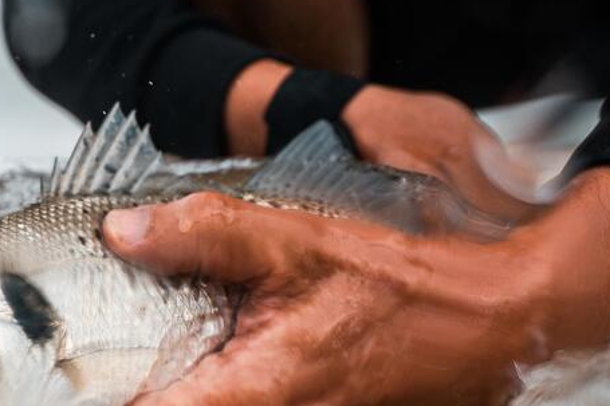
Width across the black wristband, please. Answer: Approx. 1.6 inches.
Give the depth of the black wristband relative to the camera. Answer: Approx. 24.4 inches.
